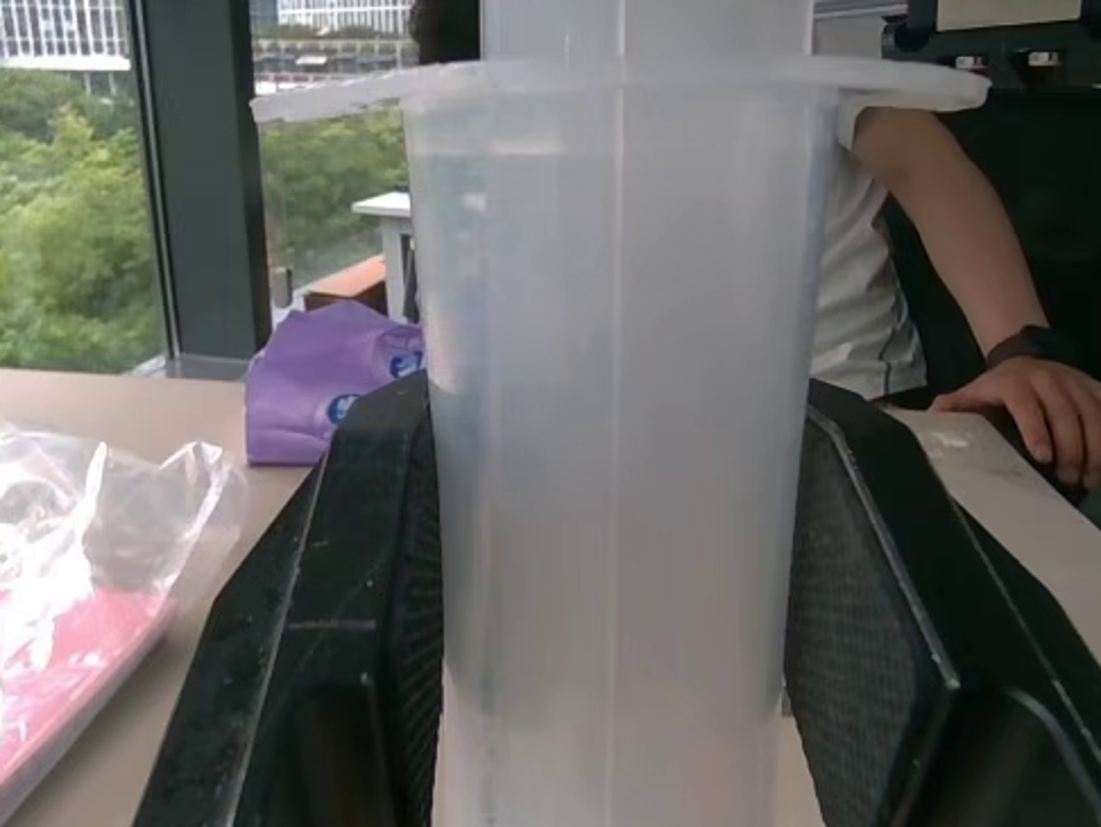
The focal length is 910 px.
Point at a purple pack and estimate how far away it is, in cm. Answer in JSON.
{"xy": [338, 352], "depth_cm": 48.2}
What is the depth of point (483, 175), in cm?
7.0
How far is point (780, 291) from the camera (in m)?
0.072
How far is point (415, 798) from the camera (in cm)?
6.9
